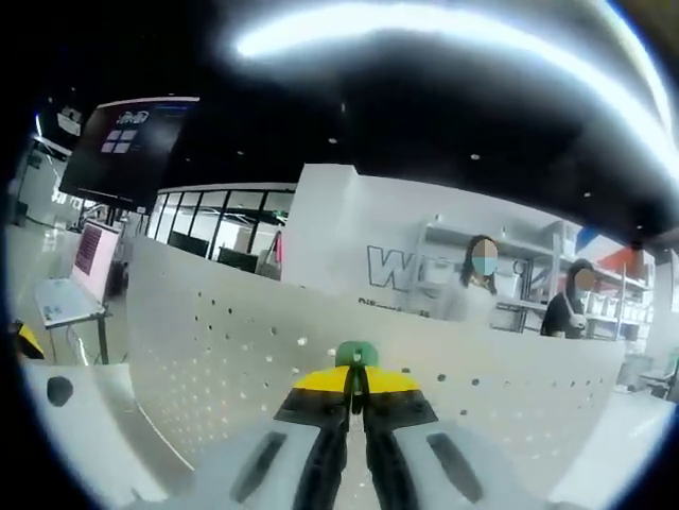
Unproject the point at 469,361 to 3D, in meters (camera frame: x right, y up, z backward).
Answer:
(0.078, -0.067, -0.123)

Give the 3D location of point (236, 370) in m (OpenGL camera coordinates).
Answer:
(-0.104, -0.099, -0.166)

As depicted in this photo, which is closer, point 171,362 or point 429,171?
point 171,362

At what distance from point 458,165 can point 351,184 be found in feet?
4.455

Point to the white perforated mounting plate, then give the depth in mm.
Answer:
(233, 351), 168 mm

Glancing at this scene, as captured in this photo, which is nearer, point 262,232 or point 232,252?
point 232,252

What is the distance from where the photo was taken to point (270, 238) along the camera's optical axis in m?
3.610

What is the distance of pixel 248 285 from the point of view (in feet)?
0.566

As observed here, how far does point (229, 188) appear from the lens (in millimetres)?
4081

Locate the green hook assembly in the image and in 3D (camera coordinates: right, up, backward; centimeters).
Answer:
(357,354), at (0.3, -5.3, -11.9)

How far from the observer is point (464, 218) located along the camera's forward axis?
2458 mm

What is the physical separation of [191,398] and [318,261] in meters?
2.419

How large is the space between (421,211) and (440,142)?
2.901ft

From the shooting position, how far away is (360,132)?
7.358 feet

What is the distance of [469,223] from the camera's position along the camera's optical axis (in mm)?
2429

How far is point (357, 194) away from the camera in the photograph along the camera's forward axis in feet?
9.341

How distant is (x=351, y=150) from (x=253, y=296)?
2.772 meters

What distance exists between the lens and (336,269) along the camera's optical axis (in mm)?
2713

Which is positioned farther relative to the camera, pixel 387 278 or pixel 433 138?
pixel 387 278
